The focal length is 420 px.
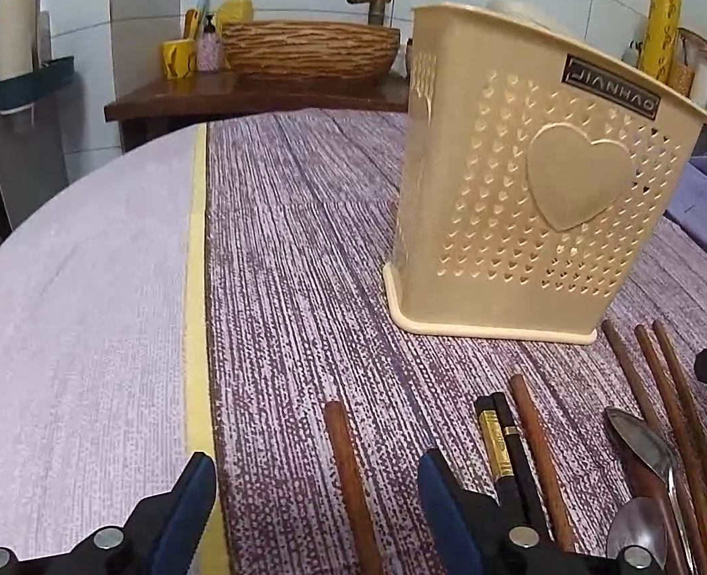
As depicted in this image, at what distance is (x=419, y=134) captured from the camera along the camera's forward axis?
6.86 inches

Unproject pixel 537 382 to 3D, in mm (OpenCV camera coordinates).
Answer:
(95, 45, 193)

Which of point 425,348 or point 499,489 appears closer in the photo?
point 499,489

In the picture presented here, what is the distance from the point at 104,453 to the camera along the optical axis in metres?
0.132

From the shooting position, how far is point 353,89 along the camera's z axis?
0.767m

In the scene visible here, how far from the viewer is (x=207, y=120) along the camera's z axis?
2.406ft

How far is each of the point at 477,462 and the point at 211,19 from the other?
116.6 centimetres

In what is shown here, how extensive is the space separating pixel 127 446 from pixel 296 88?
753 millimetres

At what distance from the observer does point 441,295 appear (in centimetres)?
20.0

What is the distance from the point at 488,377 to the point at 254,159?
0.982 feet

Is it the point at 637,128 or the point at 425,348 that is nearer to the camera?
the point at 637,128

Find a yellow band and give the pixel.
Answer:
(198, 315)

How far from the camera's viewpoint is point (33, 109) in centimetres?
54.8

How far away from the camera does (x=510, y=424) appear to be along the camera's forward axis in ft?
0.535

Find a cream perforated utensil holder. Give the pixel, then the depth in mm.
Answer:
(541,207), 168 mm

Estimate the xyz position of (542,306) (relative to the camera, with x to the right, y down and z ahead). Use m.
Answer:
(0.101, 0.007, 0.206)

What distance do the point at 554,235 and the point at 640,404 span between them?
0.364 ft

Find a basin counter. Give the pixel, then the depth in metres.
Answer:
(306, 52), 0.684 metres

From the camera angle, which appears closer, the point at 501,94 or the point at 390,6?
the point at 501,94

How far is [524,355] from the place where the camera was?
0.207 m
